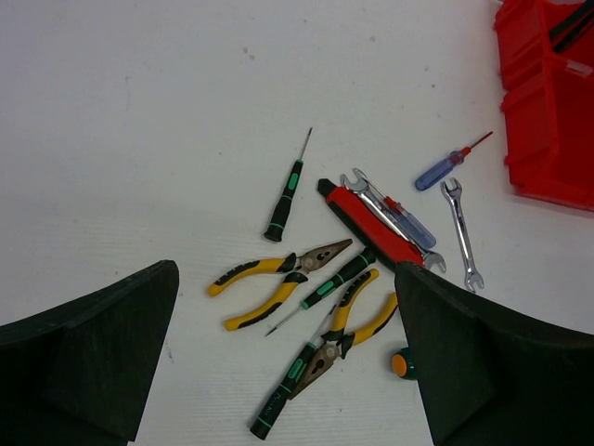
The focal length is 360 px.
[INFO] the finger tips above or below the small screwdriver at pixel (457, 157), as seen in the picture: below
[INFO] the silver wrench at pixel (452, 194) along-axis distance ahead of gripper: 25 centimeters
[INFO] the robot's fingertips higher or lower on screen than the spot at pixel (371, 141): lower
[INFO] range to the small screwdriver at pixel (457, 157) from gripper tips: 40 centimeters
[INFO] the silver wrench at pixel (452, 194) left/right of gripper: right
